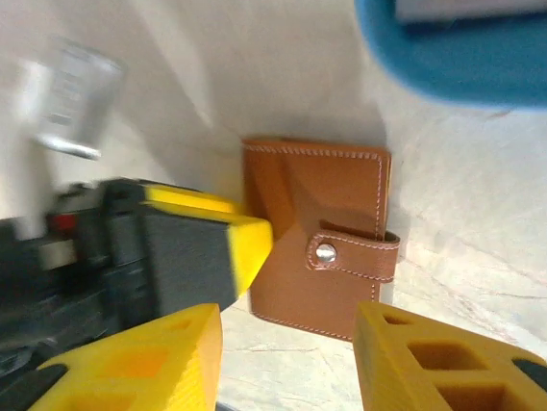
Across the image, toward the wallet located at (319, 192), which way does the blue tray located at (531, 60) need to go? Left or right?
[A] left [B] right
[A]
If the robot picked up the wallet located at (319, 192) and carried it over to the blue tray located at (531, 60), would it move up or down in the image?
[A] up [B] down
[A]
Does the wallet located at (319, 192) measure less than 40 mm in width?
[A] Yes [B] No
[B]
